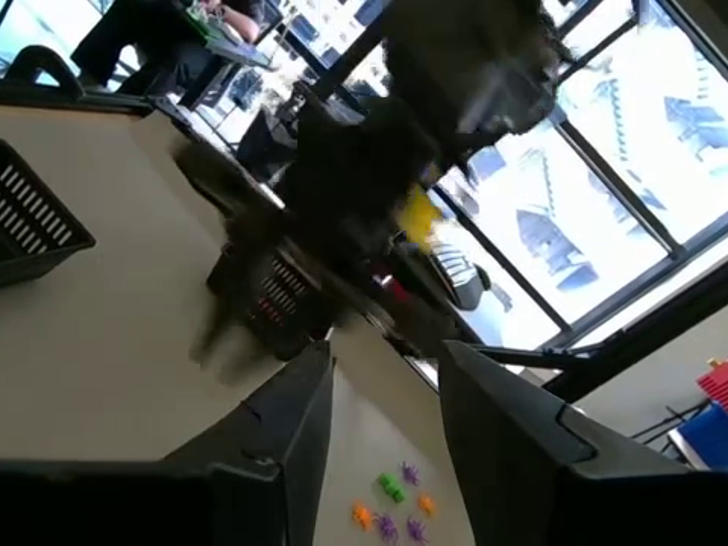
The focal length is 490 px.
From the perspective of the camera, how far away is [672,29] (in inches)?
111.27

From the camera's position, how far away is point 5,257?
0.355m

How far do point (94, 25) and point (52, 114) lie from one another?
7.667ft

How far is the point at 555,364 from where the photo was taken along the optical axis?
683mm

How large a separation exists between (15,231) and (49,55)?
0.918 ft

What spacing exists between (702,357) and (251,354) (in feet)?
11.396

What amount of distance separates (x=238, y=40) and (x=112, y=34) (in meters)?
0.701

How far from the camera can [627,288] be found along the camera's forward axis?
3.334 m

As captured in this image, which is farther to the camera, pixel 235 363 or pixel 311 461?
pixel 235 363

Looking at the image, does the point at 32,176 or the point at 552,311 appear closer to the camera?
the point at 32,176

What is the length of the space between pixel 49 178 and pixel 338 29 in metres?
2.818

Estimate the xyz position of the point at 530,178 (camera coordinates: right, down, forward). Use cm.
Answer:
(105.7, -60.6, 323.8)

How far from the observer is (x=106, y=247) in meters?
0.461

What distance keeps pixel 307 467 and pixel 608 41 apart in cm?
340.4

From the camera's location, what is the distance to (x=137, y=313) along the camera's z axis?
43.9 centimetres

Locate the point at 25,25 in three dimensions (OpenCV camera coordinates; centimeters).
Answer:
(-168.0, -123.1, 230.1)

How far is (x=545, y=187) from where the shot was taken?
10.616 ft

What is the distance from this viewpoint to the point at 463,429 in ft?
0.292

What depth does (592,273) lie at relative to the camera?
3.377m

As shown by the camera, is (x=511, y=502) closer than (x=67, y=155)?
Yes

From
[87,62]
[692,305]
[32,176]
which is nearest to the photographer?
[32,176]

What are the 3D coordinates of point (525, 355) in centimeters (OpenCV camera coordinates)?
(22.1, 11.4, 69.2)

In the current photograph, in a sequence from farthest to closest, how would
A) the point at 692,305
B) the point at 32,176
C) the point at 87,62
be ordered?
the point at 87,62
the point at 692,305
the point at 32,176
